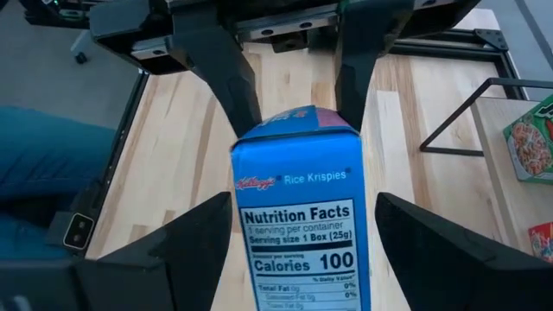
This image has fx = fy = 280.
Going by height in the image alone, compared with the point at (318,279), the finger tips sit higher.
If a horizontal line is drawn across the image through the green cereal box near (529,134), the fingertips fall below it.
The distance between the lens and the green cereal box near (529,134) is 12.2 inches.
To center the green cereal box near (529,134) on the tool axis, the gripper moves 10.6 inches to the right and 1.1 inches down.
